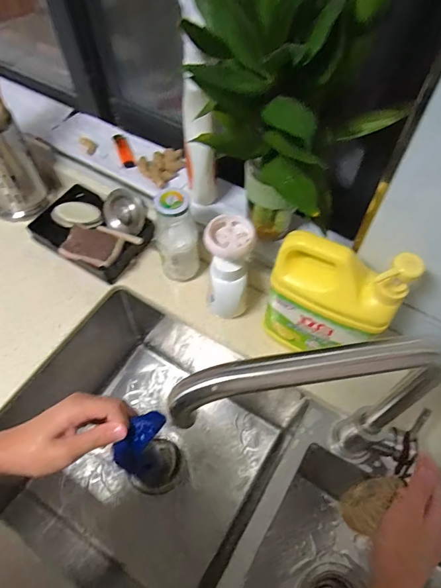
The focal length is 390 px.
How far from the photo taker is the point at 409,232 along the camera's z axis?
44.0 cm

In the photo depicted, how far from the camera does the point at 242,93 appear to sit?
0.377 meters

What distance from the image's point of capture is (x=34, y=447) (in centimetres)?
35.0

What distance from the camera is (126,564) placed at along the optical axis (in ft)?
2.125

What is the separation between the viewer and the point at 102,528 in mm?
674

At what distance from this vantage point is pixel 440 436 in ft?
1.754

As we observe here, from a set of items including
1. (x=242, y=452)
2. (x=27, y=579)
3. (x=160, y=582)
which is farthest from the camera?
(x=242, y=452)

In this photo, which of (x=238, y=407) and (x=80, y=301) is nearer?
(x=80, y=301)

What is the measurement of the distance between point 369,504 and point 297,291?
0.284 m

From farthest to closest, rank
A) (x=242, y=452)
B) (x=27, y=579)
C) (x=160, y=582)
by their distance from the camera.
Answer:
(x=242, y=452)
(x=160, y=582)
(x=27, y=579)

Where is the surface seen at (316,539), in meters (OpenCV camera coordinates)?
(0.158, 0.406, 0.651)

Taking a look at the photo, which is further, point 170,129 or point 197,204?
point 170,129

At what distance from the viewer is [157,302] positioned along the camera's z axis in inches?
26.41

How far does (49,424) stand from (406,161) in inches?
16.34

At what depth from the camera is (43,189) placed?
0.765 meters

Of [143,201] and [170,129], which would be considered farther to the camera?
[170,129]

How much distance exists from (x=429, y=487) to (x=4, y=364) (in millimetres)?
583

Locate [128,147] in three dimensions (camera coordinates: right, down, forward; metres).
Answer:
(-0.170, -0.270, 0.726)

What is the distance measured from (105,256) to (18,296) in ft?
0.569

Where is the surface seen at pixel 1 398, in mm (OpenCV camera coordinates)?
(-318, 152, 572)

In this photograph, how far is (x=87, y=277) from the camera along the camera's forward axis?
67.4 centimetres

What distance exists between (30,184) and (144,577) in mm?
708

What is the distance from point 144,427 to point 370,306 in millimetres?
268
